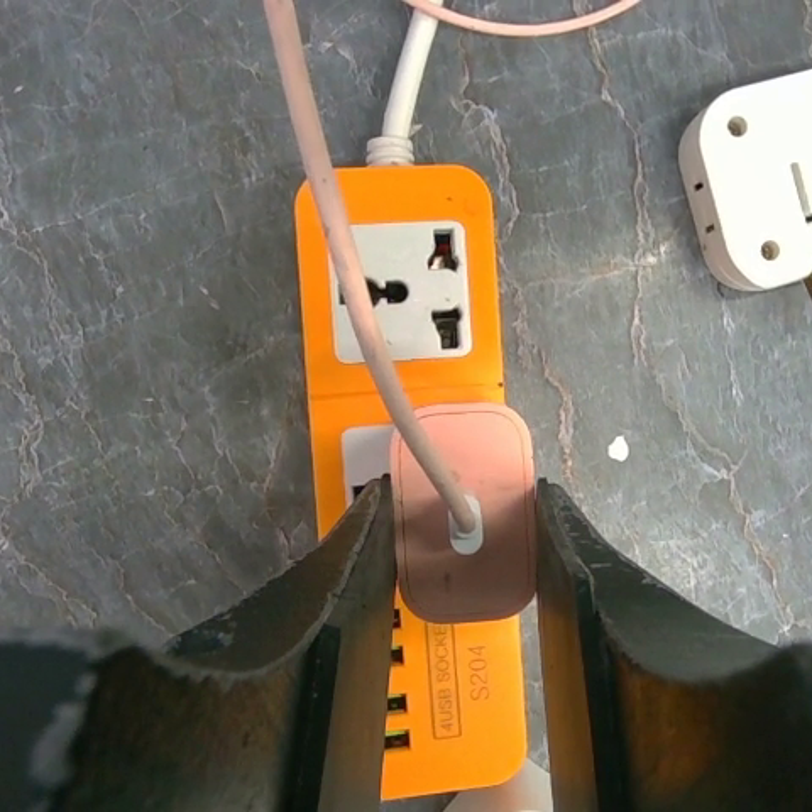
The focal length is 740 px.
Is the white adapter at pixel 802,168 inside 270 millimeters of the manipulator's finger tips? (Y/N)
Y

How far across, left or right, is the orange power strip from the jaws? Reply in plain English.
Roughly 4 millimeters left for the orange power strip.

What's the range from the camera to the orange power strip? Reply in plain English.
Close to 186 millimeters.

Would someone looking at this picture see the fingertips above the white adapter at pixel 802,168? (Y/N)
N.

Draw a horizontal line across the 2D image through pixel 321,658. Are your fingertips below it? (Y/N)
N.

